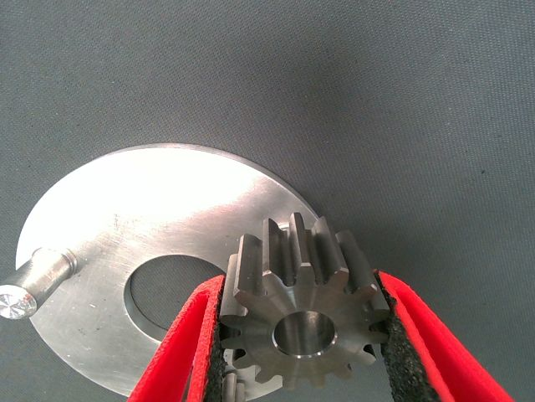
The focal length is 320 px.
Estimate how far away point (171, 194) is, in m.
0.118
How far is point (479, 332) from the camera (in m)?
0.154
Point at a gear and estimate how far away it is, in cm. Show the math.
Position in the image: (303, 303)
Endpoints: (225, 288), (385, 317)
Size in the image = √((385 - 225)² + (317 - 288)²) = 163 px
Physical size ≈ 4.0 cm
Depth = focal length · physical size / size in the image = 320 · 4.0 / 163 = 7.9 cm
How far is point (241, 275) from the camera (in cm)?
7.8
